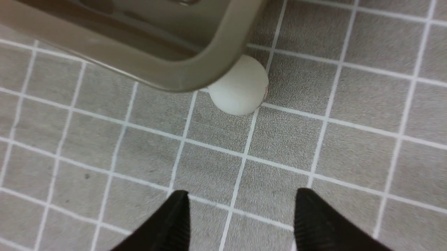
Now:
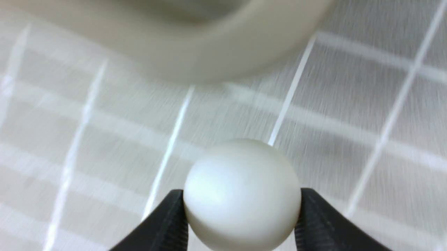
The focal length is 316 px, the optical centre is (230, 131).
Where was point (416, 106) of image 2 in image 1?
[346, 93]
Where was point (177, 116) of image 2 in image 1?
[186, 118]
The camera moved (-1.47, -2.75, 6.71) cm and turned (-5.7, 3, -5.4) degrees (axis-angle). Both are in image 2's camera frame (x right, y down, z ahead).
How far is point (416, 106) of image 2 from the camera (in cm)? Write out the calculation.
In image 1: (346, 93)
Lens distortion: small
Without the rotation = (346, 93) rotated by (5.7, -3, 5.4) degrees = (334, 72)
Shift in x = 334 - 416 = -82 px
Pixels from centre = 334 - 230 = 104 px
Depth = (focal length * move right - pixels from centre * move ahead) / shift = (316 * (-1.47) - 104 * 6.71) / (-82) = (-464.52 - 697.84) / (-82) = -1162.36 / (-82) = 14.2 cm
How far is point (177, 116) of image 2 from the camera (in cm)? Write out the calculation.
In image 1: (186, 118)
Lens distortion: small
Without the rotation = (186, 118) rotated by (5.7, -3, 5.4) degrees = (171, 81)
Shift in y = 81 - 116 = -35 px
Pixels from centre = 81 - 131 = -50 px
Depth = (focal length * move down - pixels from centre * move ahead) / shift = (316 * (-2.75) - (-50) * 6.71) / (-35) = (-869 - (-335.5)) / (-35) = -533.5 / (-35) = 15.2 cm
